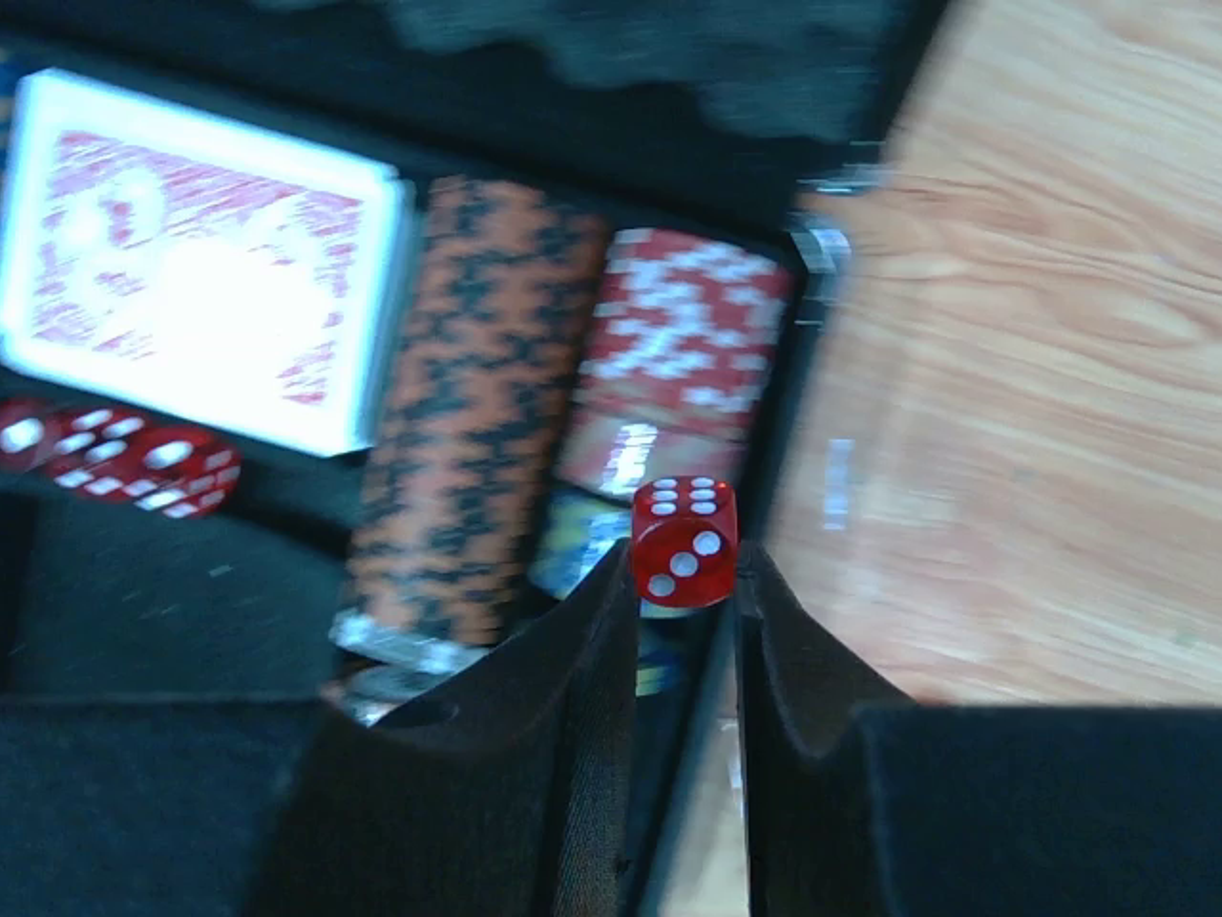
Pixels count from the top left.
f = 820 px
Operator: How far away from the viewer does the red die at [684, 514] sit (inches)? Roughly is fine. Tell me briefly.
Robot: The red die at [684, 514] has a depth from the camera of 6 in.
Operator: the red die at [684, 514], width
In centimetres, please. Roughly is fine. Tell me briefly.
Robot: Side to side, the width of the red die at [684, 514] is about 2 cm.
